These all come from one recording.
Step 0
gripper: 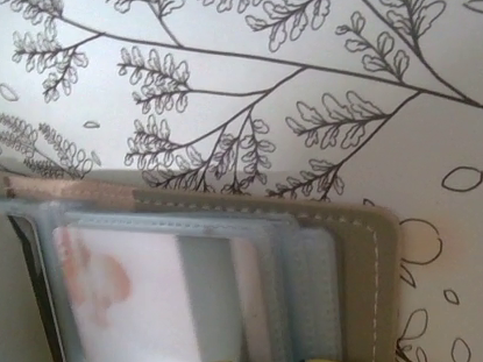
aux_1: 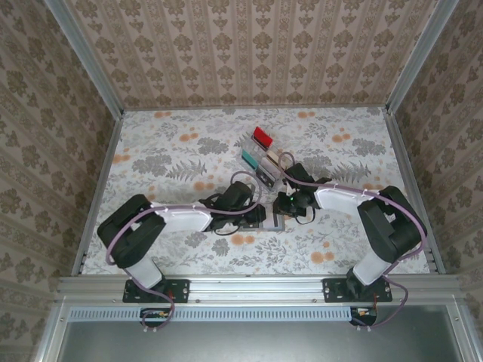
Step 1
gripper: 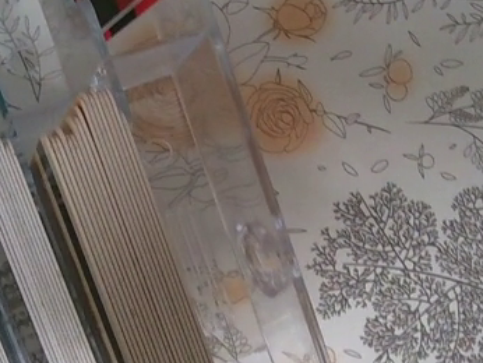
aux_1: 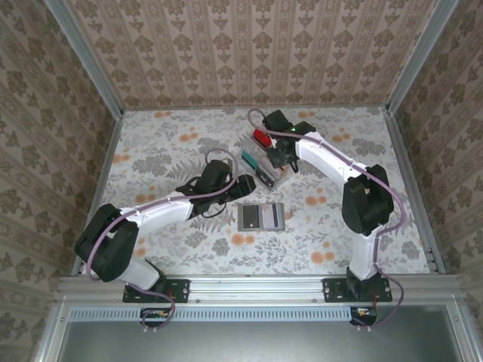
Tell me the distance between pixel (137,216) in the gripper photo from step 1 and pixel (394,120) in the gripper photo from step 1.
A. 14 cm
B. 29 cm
A
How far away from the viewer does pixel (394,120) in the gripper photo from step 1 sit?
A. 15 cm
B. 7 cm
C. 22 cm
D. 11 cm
C
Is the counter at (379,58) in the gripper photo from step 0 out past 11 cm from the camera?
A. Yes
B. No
B
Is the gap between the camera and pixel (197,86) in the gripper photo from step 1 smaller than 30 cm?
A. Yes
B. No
A
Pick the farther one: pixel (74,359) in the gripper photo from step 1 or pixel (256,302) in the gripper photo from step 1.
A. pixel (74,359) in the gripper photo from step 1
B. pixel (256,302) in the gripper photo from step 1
B
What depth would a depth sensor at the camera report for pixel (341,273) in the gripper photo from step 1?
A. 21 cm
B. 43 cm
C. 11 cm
A
